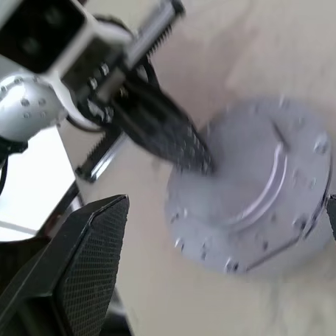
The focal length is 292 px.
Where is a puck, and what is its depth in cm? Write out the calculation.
Pixel: (256, 191)
Edges: (247, 272), (249, 100)
Apparent span = √((249 − 247)² + (272 − 100)²) = 172 px
True span ≈ 9.1 cm
Depth = focal length × true span / apparent span = 292 × 9.1 / 172 = 15.4 cm
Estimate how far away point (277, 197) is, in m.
0.14
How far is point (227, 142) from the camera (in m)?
0.16
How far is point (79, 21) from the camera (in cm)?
14.1
